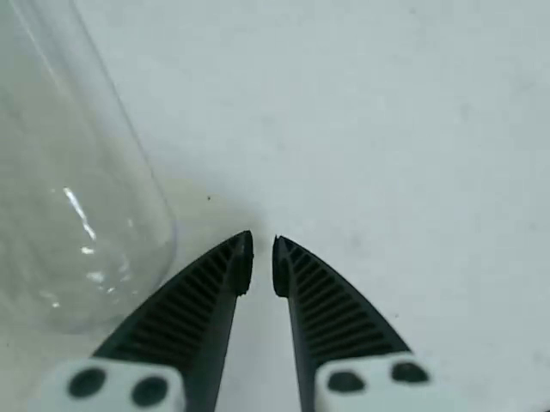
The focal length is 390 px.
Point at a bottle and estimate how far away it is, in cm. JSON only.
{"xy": [88, 238], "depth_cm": 13.8}
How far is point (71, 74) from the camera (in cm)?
12.8
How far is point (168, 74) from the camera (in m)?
0.141
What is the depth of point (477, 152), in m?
0.186
